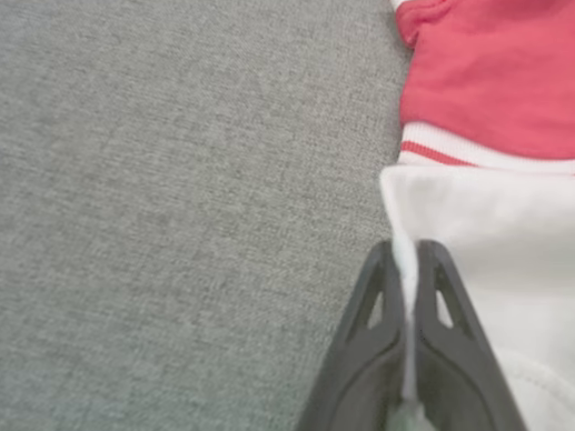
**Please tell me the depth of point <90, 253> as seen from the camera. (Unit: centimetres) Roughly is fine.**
14 centimetres

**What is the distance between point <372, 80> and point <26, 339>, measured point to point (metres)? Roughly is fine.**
0.12 metres

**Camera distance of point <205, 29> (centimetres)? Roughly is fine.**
18 centimetres

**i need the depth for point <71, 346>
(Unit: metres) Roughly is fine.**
0.12 metres

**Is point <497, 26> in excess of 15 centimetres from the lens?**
yes

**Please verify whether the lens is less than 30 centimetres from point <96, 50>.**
yes

